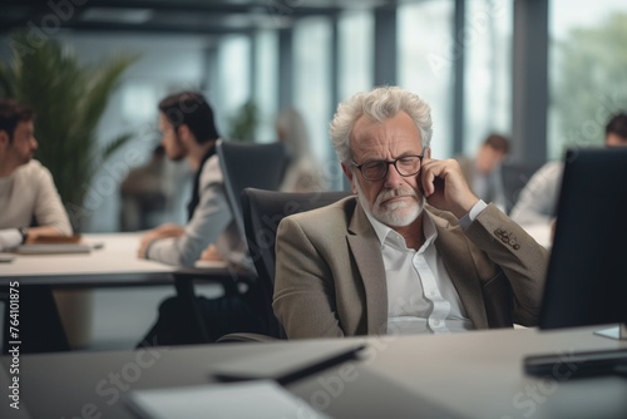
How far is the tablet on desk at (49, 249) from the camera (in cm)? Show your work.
Edges: (16, 249), (91, 248)
Real size ≈ 32.7 cm
Size in pixels = √((91 - 16)² + (249 - 248)²) = 75 px
Focal length ≈ 930 px
Depth = focal length · real size / size in pixels = 930 · 32.7 / 75 = 405.5 cm
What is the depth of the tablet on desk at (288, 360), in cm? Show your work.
Edges: (216, 380), (366, 345)
Real size ≈ 27.8 cm
Size in pixels = √((366 - 216)² + (380 - 345)²) = 154 px
Depth = focal length · real size / size in pixels = 930 · 27.8 / 154 = 167.9 cm
